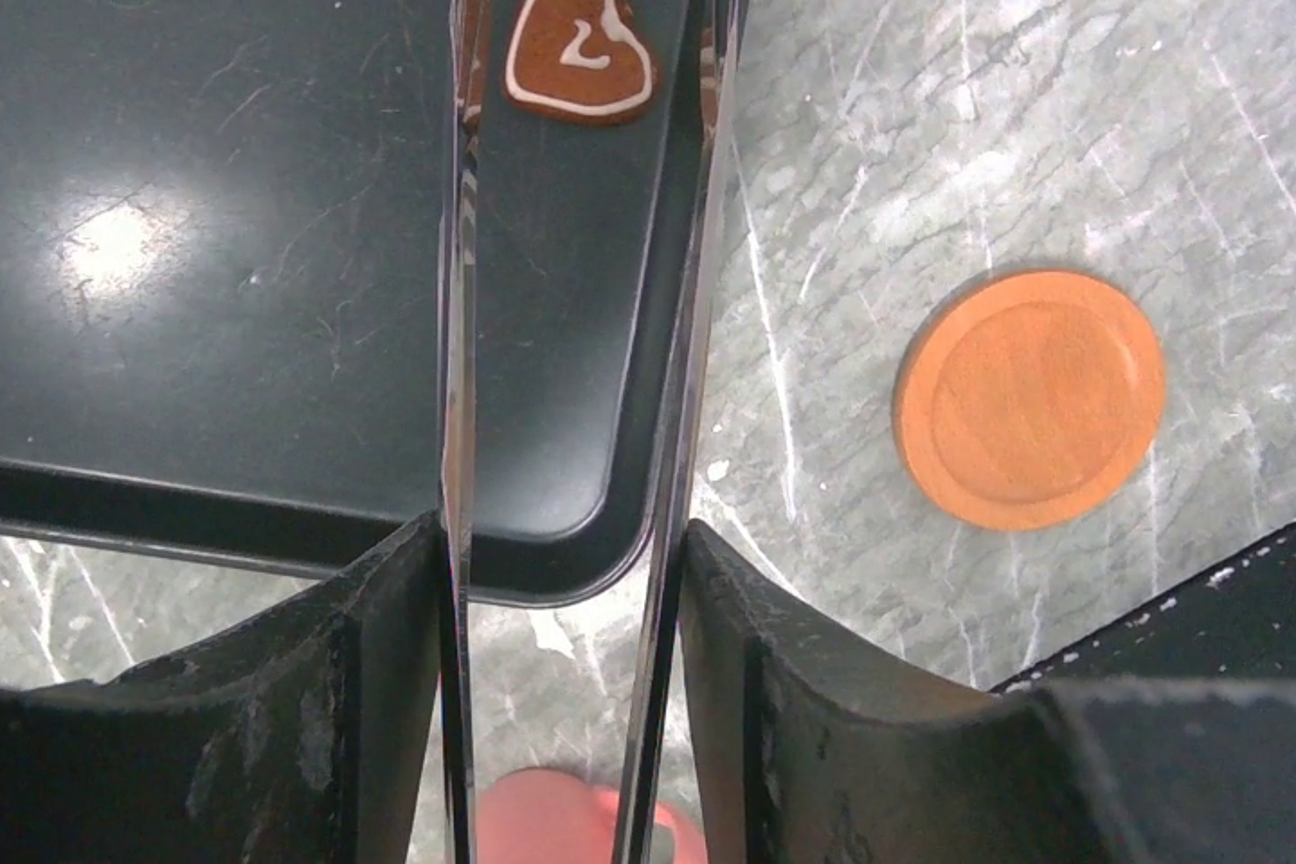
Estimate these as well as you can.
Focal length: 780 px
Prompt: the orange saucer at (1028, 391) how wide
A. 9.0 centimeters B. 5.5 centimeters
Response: A

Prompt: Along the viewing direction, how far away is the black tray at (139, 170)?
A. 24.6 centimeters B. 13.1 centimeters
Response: A

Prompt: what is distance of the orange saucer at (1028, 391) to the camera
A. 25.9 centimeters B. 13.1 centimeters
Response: A

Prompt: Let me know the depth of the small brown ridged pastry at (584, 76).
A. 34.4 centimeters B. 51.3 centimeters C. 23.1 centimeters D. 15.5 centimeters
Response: C

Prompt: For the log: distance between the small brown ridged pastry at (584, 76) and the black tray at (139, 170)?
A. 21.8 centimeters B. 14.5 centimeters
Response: B

